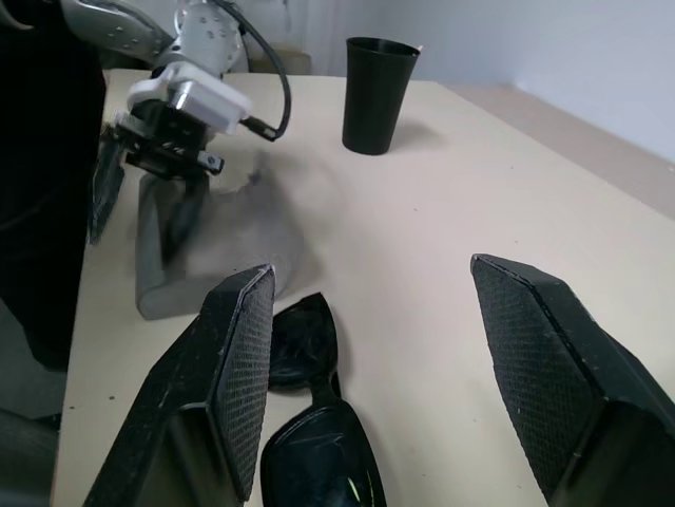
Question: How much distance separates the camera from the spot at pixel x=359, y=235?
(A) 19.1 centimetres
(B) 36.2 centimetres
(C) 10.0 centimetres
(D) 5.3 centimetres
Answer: (B) 36.2 centimetres

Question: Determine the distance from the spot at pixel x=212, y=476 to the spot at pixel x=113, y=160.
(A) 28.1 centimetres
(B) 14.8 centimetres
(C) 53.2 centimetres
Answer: (A) 28.1 centimetres

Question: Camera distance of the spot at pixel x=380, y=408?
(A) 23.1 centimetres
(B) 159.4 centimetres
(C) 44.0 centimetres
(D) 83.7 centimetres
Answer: (A) 23.1 centimetres

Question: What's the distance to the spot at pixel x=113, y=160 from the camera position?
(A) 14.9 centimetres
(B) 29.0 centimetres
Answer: (B) 29.0 centimetres

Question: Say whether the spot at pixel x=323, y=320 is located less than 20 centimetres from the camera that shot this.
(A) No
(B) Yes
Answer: (A) No

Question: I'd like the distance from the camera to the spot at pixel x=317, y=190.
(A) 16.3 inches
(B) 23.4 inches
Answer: (A) 16.3 inches

